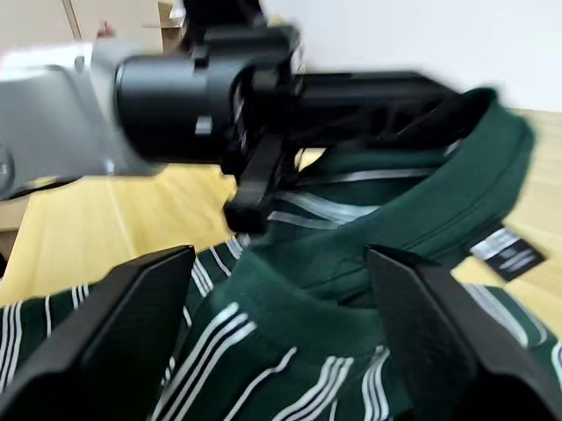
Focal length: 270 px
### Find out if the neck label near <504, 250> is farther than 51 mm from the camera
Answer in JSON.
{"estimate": true}

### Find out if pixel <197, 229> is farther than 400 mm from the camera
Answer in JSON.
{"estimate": false}

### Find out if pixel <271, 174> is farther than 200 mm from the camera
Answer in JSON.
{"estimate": false}

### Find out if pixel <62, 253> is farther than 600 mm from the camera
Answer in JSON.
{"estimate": false}

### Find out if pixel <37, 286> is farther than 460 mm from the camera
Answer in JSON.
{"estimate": false}

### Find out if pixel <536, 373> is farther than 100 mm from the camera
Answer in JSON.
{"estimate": false}

